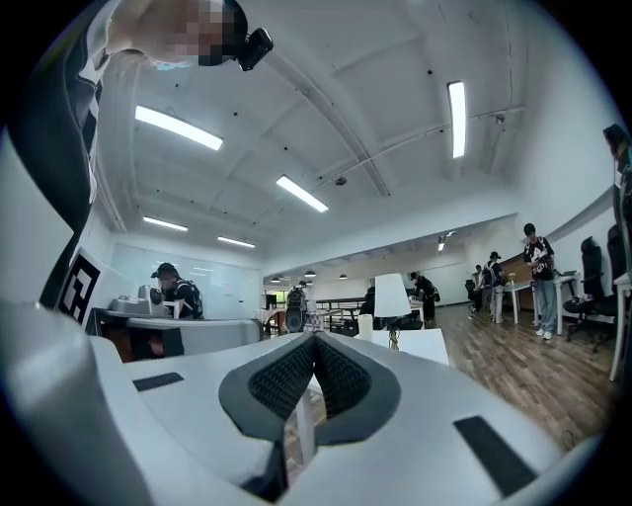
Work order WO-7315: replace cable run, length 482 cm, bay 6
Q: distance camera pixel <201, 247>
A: 14.1 ft
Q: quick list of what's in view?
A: gripper jaws, people, desks, chairs, table lamp, ceiling lights
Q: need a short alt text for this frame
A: Fisheye view of people working in a large white room
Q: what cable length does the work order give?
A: The work order gives a cable length of 482 cm.
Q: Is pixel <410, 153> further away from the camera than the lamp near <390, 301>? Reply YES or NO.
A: YES
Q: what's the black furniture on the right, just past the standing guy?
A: office chairs
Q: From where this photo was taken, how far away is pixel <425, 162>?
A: 7.2 ft
